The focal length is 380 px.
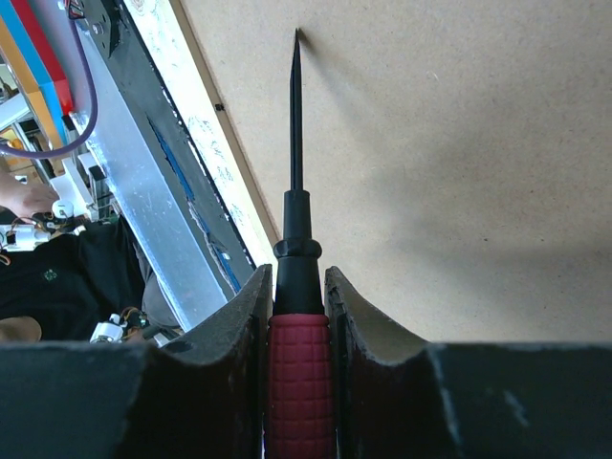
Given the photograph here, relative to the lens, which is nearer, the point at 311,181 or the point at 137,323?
the point at 311,181

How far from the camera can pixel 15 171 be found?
9.150ft

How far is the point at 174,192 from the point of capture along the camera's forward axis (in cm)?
40.0

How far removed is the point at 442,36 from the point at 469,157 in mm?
36

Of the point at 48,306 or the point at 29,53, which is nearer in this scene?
the point at 29,53

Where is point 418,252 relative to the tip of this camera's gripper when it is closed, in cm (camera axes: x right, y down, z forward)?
(4.8, -0.9, 0.1)

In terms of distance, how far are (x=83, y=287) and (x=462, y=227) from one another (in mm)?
1107

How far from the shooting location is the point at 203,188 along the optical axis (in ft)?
1.109

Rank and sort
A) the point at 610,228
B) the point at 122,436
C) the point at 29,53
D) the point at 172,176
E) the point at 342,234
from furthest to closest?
the point at 29,53, the point at 172,176, the point at 342,234, the point at 610,228, the point at 122,436

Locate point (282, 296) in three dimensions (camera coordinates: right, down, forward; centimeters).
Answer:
(-0.7, 2.1, 11.7)

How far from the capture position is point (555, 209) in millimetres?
101

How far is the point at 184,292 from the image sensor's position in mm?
618

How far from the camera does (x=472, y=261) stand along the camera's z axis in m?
0.131

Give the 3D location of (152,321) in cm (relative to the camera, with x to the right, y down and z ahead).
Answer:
(-39.5, 23.6, 97.0)

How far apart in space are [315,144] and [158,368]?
5.69 inches

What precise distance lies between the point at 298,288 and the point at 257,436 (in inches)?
1.69

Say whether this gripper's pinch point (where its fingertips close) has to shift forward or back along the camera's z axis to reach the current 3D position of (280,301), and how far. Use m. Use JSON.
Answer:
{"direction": "back", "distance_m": 0.032}

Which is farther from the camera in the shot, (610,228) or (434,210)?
(434,210)

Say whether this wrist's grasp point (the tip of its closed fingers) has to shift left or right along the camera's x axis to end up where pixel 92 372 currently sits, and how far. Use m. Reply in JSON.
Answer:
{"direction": "left", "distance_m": 0.017}

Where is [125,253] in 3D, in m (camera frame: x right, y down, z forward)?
(-0.507, 0.065, 1.059)

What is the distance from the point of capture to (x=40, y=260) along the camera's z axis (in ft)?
3.180

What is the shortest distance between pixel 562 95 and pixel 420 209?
60 mm

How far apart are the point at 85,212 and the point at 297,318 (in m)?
1.014

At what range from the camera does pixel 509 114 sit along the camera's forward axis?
10.0 cm

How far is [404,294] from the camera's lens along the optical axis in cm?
16.9

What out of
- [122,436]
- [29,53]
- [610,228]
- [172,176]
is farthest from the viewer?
[29,53]

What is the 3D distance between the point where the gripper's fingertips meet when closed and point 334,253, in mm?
54
